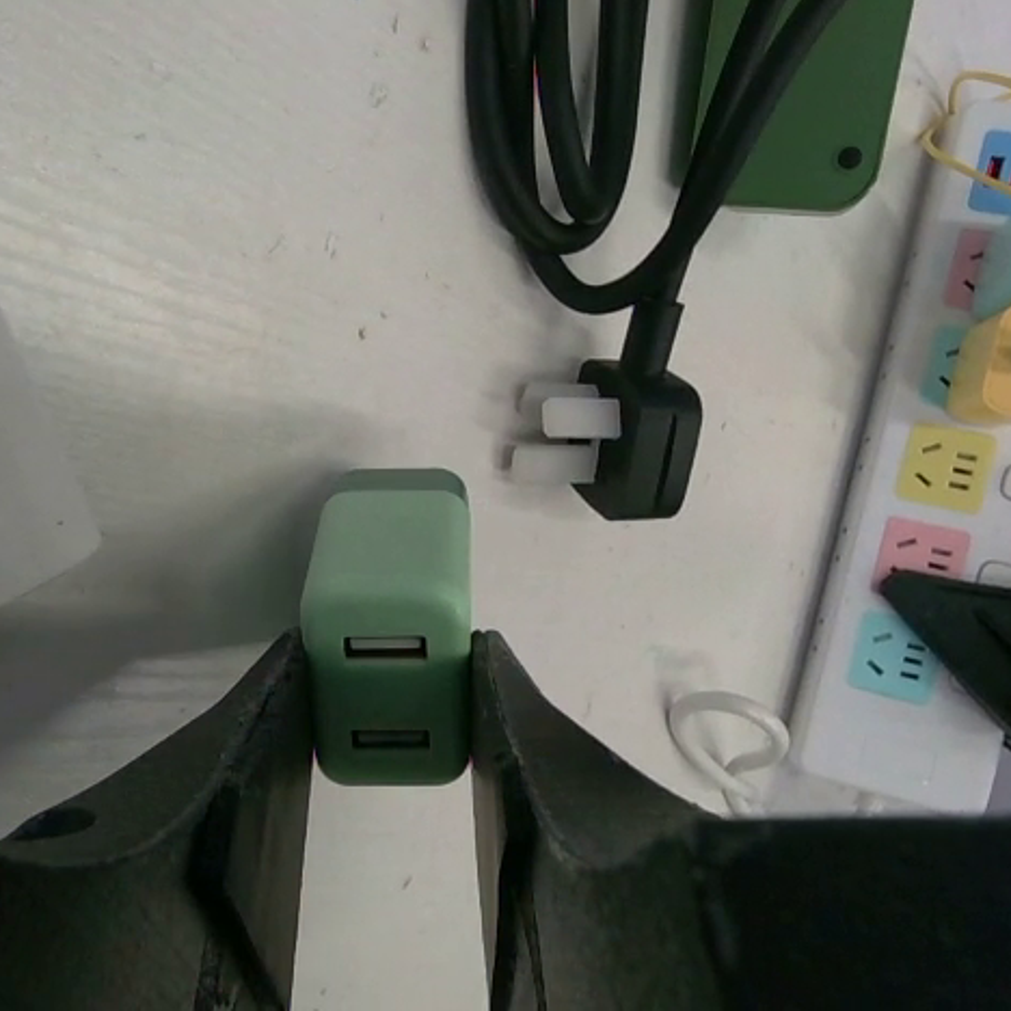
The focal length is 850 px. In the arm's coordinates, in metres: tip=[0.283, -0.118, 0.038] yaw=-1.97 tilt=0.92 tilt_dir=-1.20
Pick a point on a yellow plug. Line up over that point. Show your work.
Yellow plug: pixel (994, 389)
Spot straight below the gripper: (293, 591)
Gap right in the picture ≈ 0.293 m
Gap up in the picture ≈ 0.023 m
Picture right, in the arm's axes = (cos(yaw), sin(yaw)) = (cos(-1.97), sin(-1.97)) = (-0.389, -0.921)
Picture up, in the arm's axes = (-sin(yaw), cos(yaw)) = (0.921, -0.389)
Move = gap right * picture right + gap up * picture up = 0.293 * (-0.389, -0.921) + 0.023 * (0.921, -0.389) = (-0.093, -0.279) m
Target = tip + move = (0.283, -0.118) + (-0.093, -0.279) = (0.190, -0.397) m
Length of the move = sqrt((-0.093)^2 + (-0.279)^2) = 0.294 m
Already lined up (within 0.02 m)? 0.294 >= 0.02, so no
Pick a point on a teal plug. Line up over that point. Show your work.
Teal plug: pixel (383, 601)
Spot straight below the gripper: (293, 591)
Gap right in the picture ≈ -0.015 m, after correcting for the viewing angle (in raw pixels, the point is right of the landing spot)
Gap up in the picture ≈ 0.015 m
Picture right, in the arm's axes = (cos(yaw), sin(yaw)) = (cos(-1.97), sin(-1.97)) = (-0.389, -0.921)
Picture up, in the arm's axes = (-sin(yaw), cos(yaw)) = (0.921, -0.389)
Move = gap right * picture right + gap up * picture up = -0.015 * (-0.389, -0.921) + 0.015 * (0.921, -0.389) = (0.020, 0.008) m
Target = tip + move = (0.283, -0.118) + (0.020, 0.008) = (0.303, -0.110) m
Length of the move = sqrt(0.020^2 + 0.008^2) = 0.022 m
Already lined up (within 0.02 m)? 0.022 >= 0.02, so no
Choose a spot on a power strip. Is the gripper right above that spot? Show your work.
Power strip: pixel (951, 497)
Spot straight below the gripper: (293, 591)
Gap right in the picture ≈ 0.304 m
Gap up in the picture ≈ -0.025 m, after correcting for the viewing angle (in raw pixels, the point is above the landing spot)
Picture right, in the arm's axes = (cos(yaw), sin(yaw)) = (cos(-1.97), sin(-1.97)) = (-0.389, -0.921)
Picture up, in the arm's axes = (-sin(yaw), cos(yaw)) = (0.921, -0.389)
Move = gap right * picture right + gap up * picture up = 0.304 * (-0.389, -0.921) + (-0.025) * (0.921, -0.389) = (-0.141, -0.270) m
Target = tip + move = (0.283, -0.118) + (-0.141, -0.270) = (0.142, -0.388) m
Length of the move = sqrt((-0.141)^2 + (-0.270)^2) = 0.305 m
Lined up (within 0.02 m)? 0.305 >= 0.02, so no
